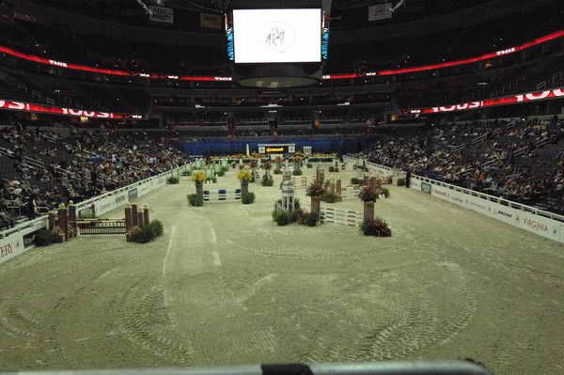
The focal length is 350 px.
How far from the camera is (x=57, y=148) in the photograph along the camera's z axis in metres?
32.2

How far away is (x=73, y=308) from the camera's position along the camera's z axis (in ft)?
31.5

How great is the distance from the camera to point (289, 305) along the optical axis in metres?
9.65

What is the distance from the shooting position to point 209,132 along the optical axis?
75125 millimetres

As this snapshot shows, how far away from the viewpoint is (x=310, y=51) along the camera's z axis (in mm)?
20750

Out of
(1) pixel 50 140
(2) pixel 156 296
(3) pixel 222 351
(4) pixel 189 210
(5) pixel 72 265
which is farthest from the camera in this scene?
(1) pixel 50 140

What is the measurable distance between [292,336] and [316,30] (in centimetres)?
1802

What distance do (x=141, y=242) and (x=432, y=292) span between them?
476 inches

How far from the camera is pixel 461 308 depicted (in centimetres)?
941

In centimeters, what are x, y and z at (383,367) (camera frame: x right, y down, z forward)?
(46, 82, 160)

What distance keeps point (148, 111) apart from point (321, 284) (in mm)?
65283

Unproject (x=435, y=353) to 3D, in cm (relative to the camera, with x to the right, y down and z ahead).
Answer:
(318, 344, 732)

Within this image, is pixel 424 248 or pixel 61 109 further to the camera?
pixel 61 109

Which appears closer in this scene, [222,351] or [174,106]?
[222,351]

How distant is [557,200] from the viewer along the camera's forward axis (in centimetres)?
1892

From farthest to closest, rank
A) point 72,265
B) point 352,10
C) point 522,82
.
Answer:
point 352,10
point 522,82
point 72,265

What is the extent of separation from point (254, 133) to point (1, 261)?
213ft

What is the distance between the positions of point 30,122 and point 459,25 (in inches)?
2482

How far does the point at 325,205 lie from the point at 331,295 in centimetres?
1487

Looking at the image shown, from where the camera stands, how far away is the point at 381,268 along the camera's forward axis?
12.5 m

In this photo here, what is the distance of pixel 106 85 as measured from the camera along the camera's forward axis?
5684cm

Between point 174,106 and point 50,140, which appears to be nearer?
point 50,140

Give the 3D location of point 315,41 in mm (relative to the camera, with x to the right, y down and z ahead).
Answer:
(1949, -8509, 20672)
